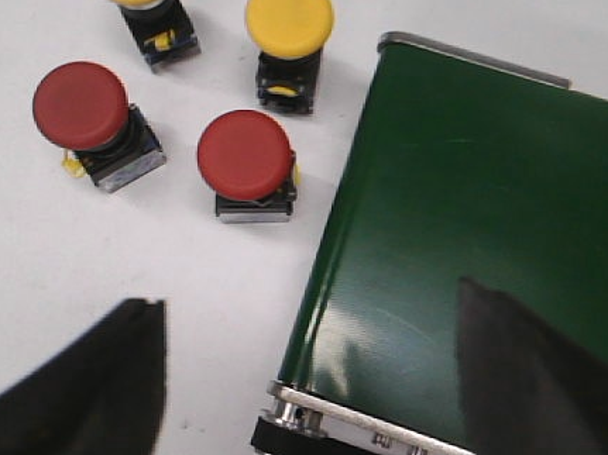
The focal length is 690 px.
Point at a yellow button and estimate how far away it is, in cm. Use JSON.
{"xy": [288, 10], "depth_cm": 30.0}
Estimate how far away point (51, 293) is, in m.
0.338
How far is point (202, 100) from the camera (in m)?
0.367
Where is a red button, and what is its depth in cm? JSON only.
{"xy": [81, 97], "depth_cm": 28.7}
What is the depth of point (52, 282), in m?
0.340
